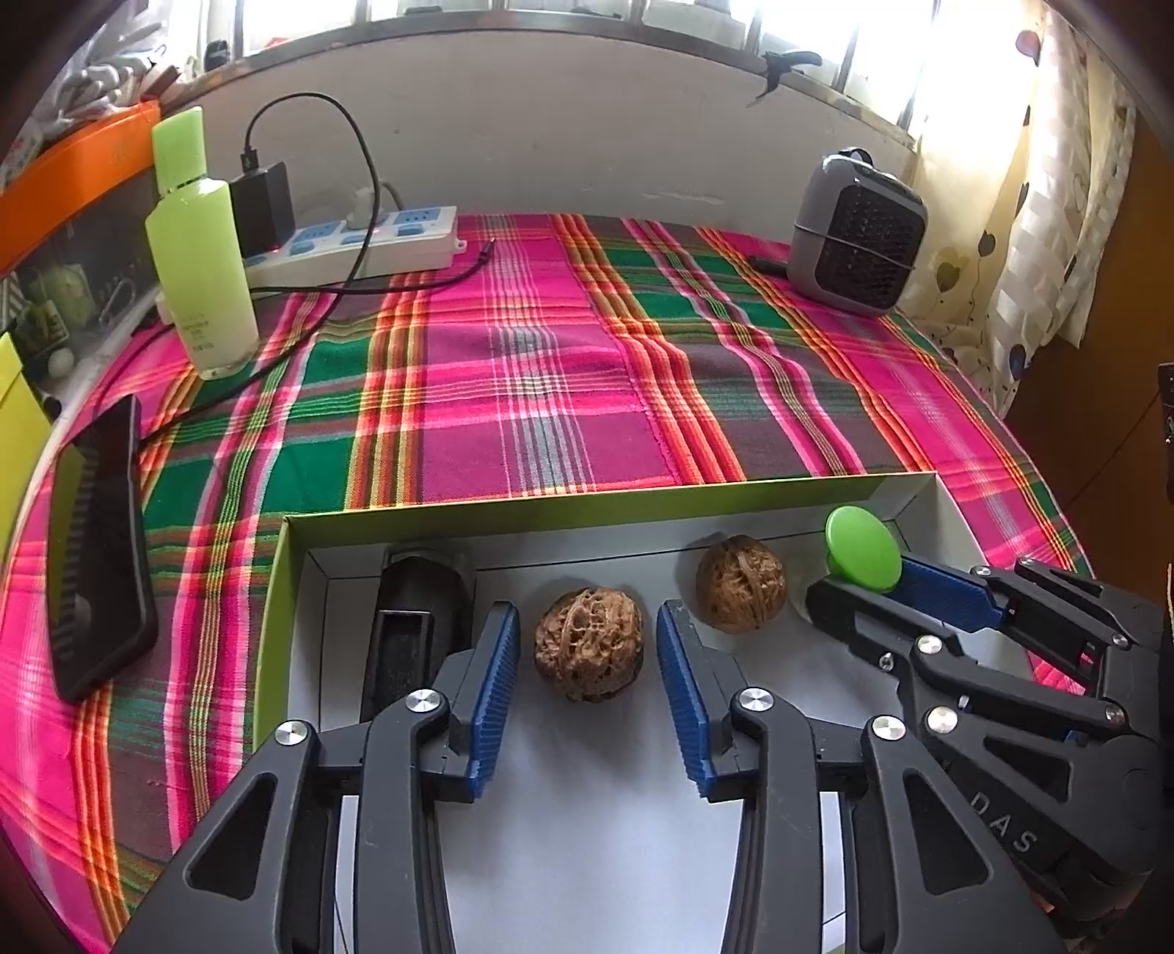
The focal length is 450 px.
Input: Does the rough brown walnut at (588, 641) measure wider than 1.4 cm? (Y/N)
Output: Y
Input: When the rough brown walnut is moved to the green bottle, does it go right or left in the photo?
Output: left
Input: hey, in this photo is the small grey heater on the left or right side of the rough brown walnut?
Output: right
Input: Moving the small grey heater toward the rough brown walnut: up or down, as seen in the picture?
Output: down
